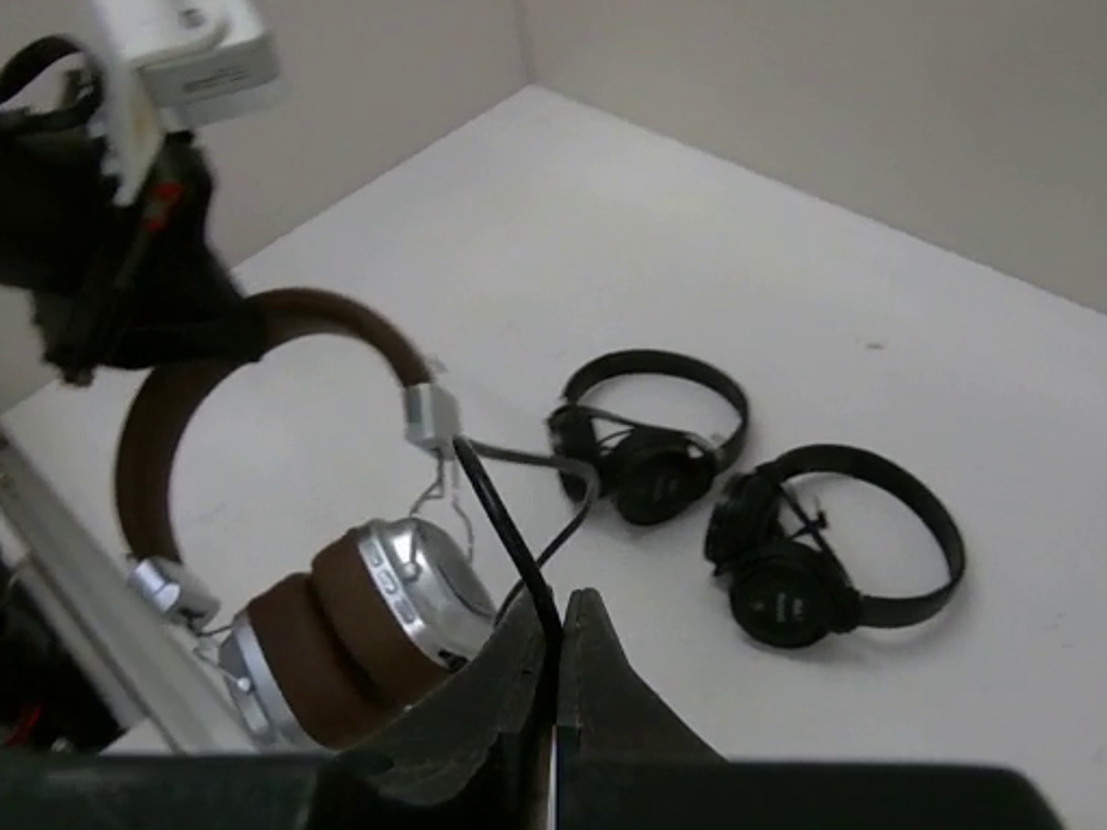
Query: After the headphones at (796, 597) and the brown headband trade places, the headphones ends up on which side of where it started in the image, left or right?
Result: left
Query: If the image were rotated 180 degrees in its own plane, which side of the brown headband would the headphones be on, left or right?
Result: left
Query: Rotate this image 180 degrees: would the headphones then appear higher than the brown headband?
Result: yes
